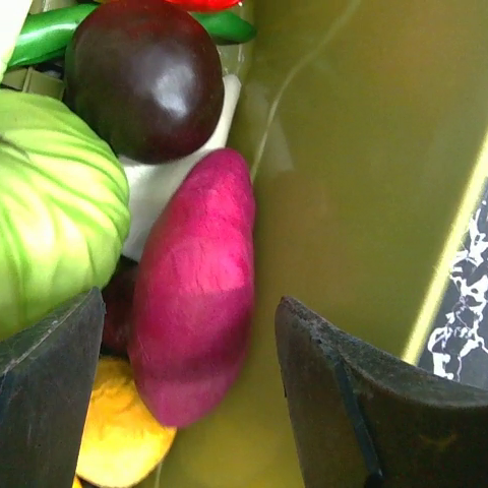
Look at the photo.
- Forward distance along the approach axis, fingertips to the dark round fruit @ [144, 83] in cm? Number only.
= 6.3
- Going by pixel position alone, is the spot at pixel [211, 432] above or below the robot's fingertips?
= below
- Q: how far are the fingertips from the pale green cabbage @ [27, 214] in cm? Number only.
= 5.8
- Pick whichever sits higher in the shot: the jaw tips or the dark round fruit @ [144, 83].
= the dark round fruit @ [144, 83]
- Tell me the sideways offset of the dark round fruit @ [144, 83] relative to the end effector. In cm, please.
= left by 1.5
